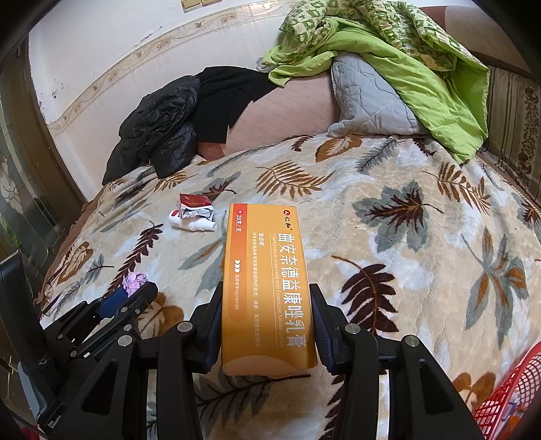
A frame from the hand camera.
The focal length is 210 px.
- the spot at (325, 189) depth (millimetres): 336
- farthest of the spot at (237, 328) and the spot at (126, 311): spot at (126, 311)
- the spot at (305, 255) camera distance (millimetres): 249
